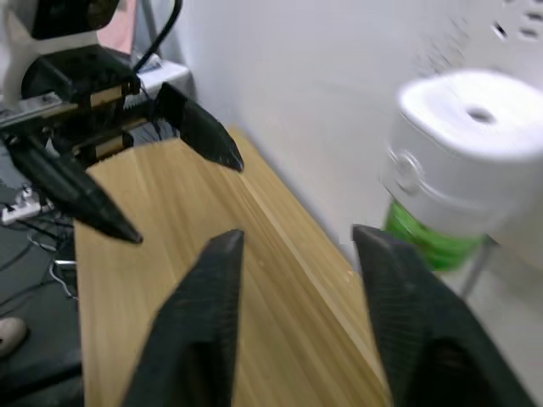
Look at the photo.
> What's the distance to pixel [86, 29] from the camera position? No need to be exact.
17 centimeters
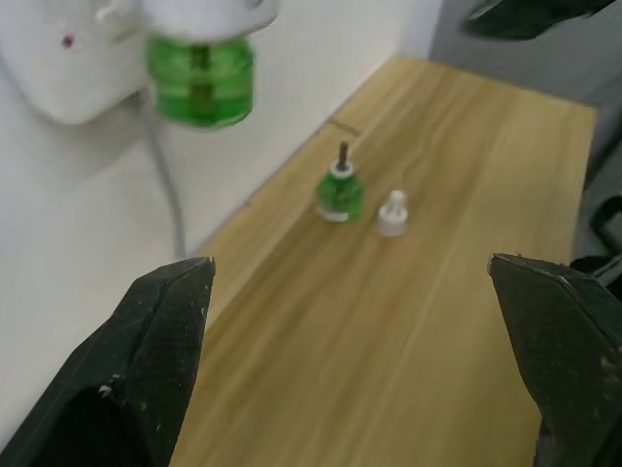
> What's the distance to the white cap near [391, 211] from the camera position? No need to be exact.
37 centimeters
